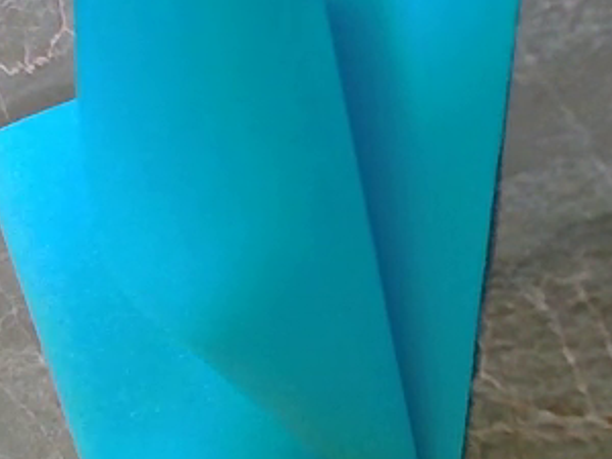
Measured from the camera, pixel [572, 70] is 6 cm away.
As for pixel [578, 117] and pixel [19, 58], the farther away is pixel [19, 58].
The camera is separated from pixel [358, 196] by 7 cm.
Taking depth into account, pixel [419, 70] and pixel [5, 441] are 10 cm apart.
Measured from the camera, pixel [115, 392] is 11 cm away.
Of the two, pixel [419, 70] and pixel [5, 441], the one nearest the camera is pixel [419, 70].
